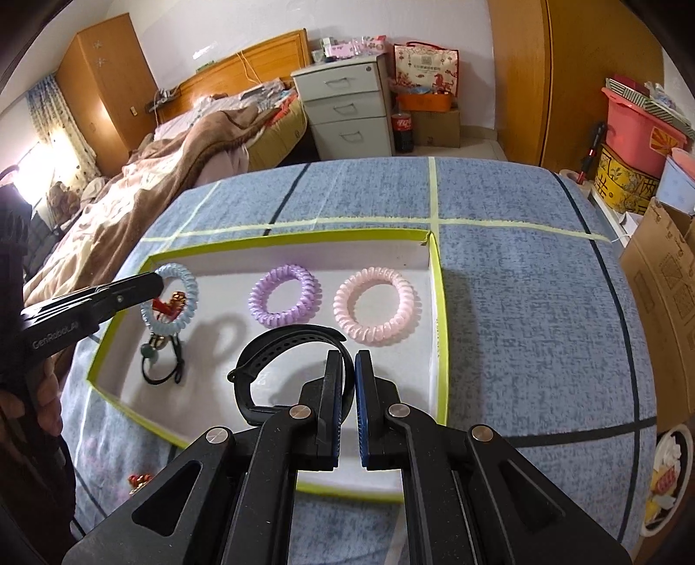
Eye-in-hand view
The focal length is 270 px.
- Looking at this photo, is point (209, 97) or point (468, 319) farther from where the picture was taken?
- point (209, 97)
- Looking at this photo, is the black strap at (278, 348) or point (313, 167) farther from where the picture was taken?
- point (313, 167)
- Looking at this photo, is point (269, 492) or point (532, 204) farther from where the picture was taken?
- point (532, 204)
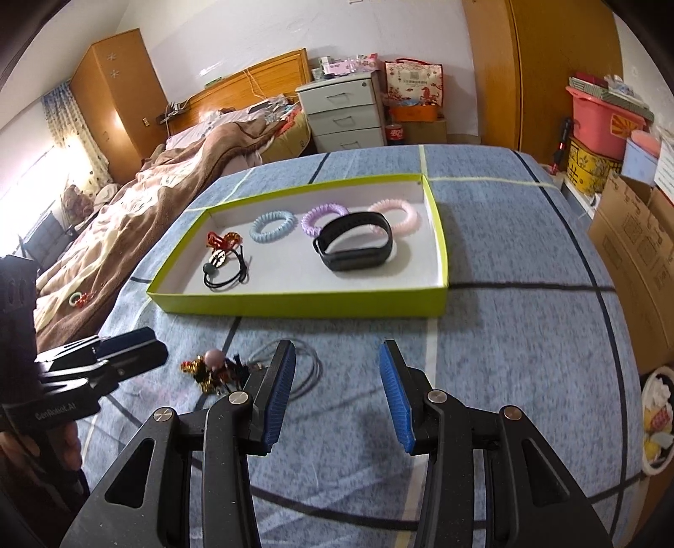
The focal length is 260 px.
- Looking at this photo, is point (465, 396) or the yellow-green tray at (295, 306) farther from where the picture was taken?
- the yellow-green tray at (295, 306)
- Looking at this photo, is point (427, 308) or point (223, 278) farther from where the picture was taken?
- point (223, 278)
- Looking at this photo, is point (439, 140) or point (481, 468) farther from where the picture was taken?
- point (439, 140)
